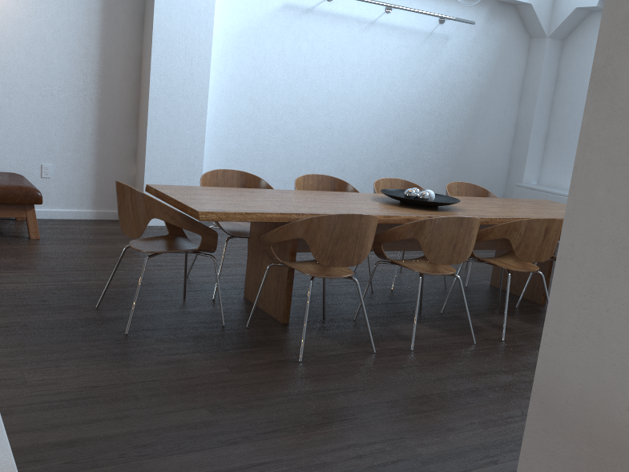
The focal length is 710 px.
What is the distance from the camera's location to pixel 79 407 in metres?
3.09

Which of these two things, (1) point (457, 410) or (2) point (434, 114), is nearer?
(1) point (457, 410)

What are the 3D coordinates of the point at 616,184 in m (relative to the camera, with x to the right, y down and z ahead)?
(0.70, -0.12, 1.63)

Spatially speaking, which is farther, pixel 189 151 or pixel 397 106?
pixel 397 106

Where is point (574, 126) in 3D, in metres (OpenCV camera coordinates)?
(3.40, -1.43, 9.27)

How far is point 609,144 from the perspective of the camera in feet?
5.39

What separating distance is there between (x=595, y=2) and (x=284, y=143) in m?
4.20

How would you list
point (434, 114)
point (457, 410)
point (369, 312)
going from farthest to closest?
point (434, 114) → point (369, 312) → point (457, 410)

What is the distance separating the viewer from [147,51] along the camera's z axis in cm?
692

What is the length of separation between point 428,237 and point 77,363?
2.09 m

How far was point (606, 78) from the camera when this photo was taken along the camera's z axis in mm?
1654

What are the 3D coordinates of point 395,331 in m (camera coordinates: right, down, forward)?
(0.53, 0.62, 4.63)

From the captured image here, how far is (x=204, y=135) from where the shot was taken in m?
7.26

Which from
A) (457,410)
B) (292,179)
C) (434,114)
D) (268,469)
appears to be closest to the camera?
(268,469)

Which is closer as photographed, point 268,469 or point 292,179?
point 268,469

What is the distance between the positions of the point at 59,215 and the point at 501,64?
19.3 feet

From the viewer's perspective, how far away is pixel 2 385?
10.6 feet

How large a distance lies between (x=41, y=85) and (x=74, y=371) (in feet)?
13.3

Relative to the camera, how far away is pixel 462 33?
353 inches

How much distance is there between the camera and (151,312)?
4480mm

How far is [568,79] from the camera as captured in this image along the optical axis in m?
9.36

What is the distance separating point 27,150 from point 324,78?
10.7 ft

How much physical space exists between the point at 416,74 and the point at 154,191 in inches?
199
